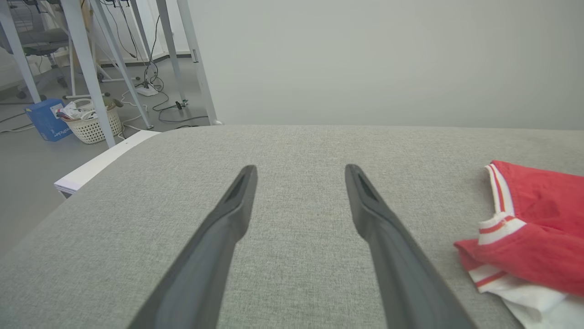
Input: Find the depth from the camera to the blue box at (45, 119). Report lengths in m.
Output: 1.118 metres
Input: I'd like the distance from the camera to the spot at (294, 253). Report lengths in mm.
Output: 196 millimetres
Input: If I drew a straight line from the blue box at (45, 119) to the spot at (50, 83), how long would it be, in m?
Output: 1.251 metres
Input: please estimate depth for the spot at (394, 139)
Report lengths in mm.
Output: 347 millimetres
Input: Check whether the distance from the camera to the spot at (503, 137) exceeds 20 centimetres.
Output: Yep
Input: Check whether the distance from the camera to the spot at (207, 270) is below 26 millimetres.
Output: Nope
